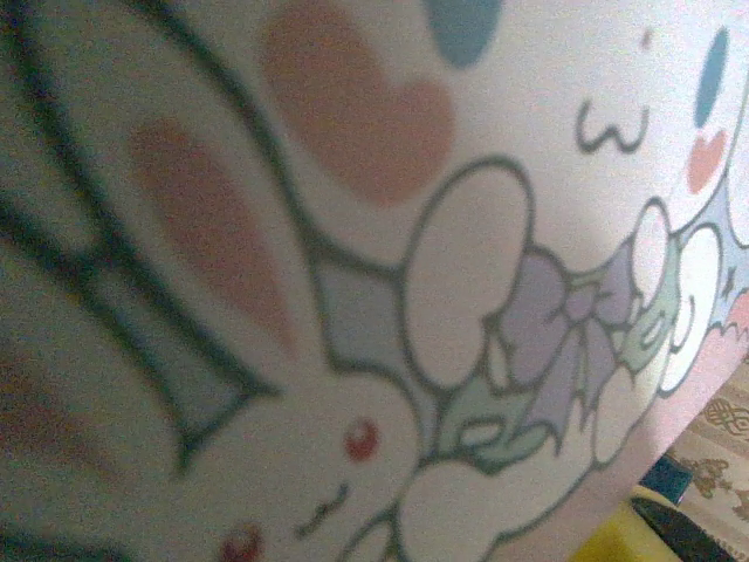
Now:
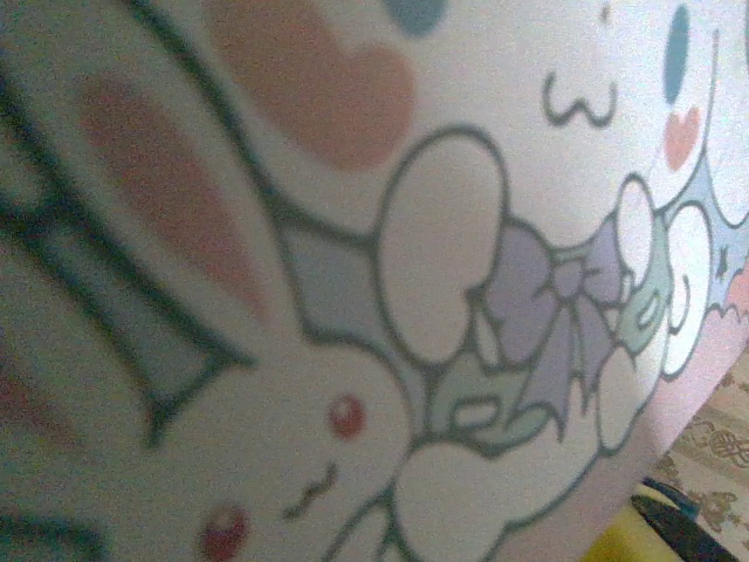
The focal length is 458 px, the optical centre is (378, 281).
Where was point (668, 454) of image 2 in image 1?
hidden
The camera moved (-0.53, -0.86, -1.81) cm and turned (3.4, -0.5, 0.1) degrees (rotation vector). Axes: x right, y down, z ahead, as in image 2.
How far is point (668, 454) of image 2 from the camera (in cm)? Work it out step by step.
In image 1: hidden, so can't triangulate
Depth by eye ≈ 55.4 cm
